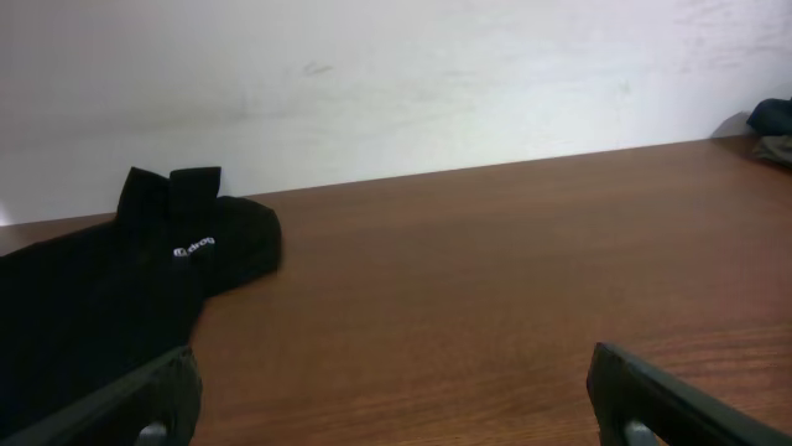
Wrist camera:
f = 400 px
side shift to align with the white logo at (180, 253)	left: 245mm
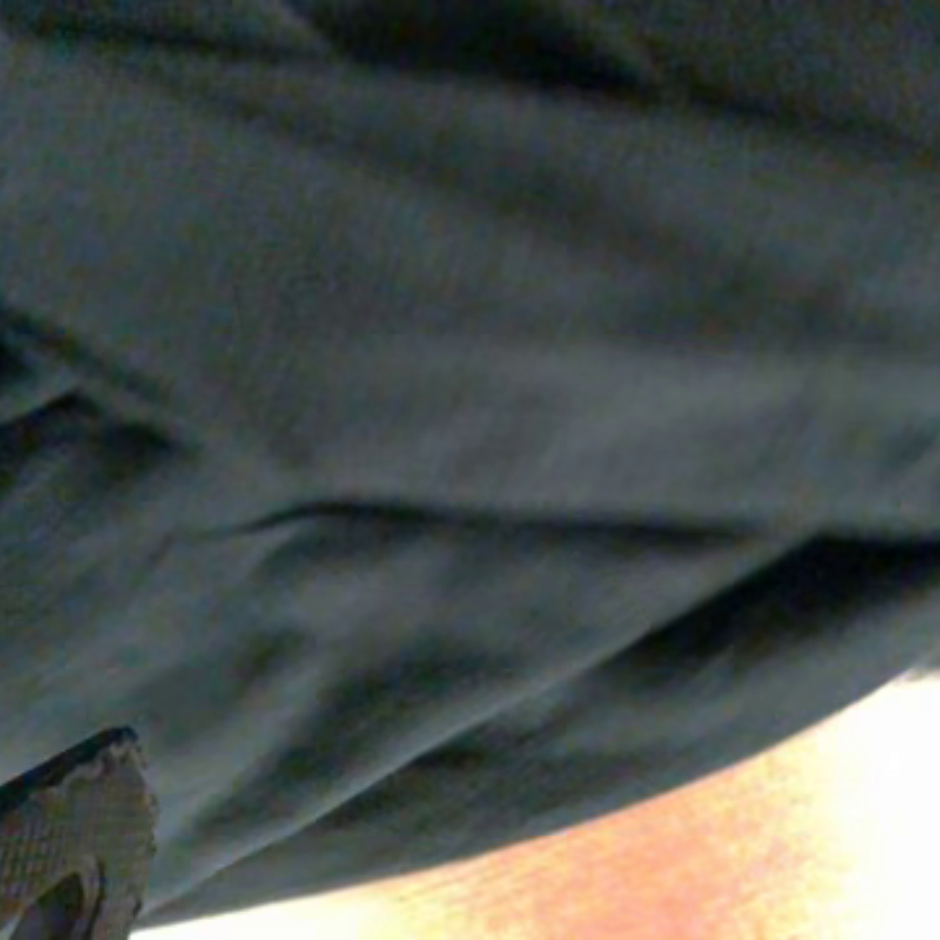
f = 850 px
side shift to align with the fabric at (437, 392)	left: 25mm
